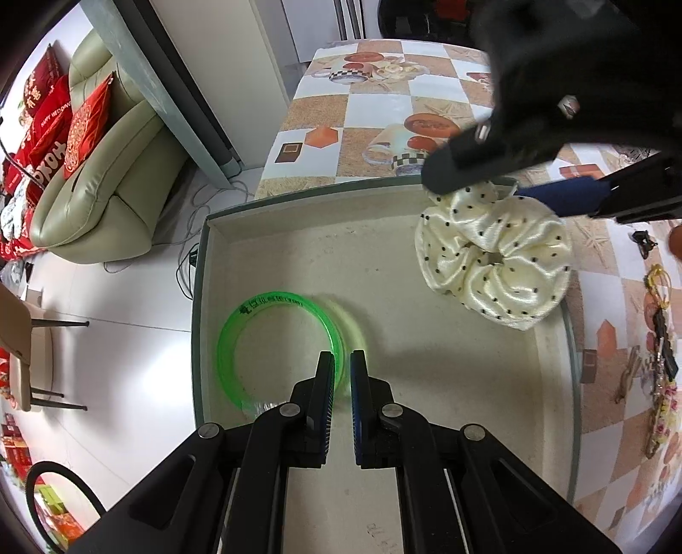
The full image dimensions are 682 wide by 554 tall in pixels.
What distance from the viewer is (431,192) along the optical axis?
0.286 ft

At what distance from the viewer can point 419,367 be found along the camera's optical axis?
0.14 m

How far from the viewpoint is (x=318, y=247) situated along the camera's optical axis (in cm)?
17.0

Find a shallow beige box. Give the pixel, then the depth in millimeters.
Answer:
[273, 238], 176 millimeters

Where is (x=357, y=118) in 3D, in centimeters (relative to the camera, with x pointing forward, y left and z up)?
(21.1, -1.3, 16.4)

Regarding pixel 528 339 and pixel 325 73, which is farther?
pixel 325 73

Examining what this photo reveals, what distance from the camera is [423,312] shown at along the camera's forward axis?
149 mm

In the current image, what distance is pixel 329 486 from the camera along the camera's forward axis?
12.3 cm

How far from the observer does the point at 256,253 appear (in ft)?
0.57

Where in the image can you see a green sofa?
(107, 191)

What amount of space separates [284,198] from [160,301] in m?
0.95

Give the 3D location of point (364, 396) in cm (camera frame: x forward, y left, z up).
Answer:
(8.1, -0.7, -3.4)

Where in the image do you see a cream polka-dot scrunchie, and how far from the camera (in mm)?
(495, 260), 124 mm

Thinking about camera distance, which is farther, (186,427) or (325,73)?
(186,427)

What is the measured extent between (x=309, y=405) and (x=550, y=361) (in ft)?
0.47

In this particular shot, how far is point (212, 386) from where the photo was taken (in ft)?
0.44

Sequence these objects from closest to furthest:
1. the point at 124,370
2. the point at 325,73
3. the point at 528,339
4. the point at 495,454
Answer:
the point at 495,454 < the point at 528,339 < the point at 325,73 < the point at 124,370

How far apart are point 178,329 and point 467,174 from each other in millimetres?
958

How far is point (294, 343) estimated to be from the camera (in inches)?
6.00

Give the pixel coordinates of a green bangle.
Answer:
[273,341]

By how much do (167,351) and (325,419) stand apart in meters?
0.94
